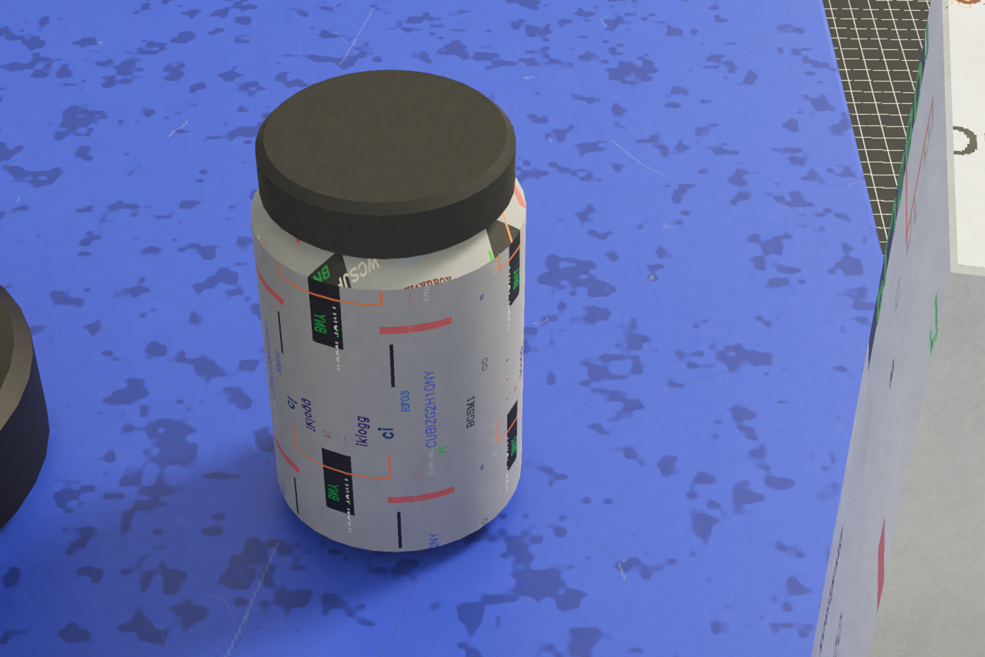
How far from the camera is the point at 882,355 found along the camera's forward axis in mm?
302

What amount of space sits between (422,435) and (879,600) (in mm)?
165

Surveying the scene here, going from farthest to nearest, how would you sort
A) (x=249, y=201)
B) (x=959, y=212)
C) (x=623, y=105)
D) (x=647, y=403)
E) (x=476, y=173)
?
(x=623, y=105) > (x=249, y=201) > (x=647, y=403) > (x=476, y=173) > (x=959, y=212)

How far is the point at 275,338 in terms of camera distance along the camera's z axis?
400 mm

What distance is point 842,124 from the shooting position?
0.588 meters

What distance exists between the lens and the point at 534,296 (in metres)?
0.514

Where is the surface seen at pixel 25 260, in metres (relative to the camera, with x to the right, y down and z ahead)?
(-0.143, -0.021, 0.527)

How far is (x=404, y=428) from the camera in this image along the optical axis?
1.311ft

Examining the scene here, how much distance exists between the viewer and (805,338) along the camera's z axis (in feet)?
1.638

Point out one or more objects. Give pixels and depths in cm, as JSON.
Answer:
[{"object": "jar", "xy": [392, 306], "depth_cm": 37.6}]

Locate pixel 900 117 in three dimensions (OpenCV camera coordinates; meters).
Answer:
(0.434, -0.224, 1.832)

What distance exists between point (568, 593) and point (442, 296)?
90mm

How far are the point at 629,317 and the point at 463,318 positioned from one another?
13.0cm

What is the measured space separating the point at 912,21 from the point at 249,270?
1.607 m

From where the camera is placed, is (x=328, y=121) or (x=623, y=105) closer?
(x=328, y=121)

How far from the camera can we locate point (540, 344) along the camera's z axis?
1.630 ft

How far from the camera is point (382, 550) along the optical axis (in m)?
0.425

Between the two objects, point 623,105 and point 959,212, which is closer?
point 959,212
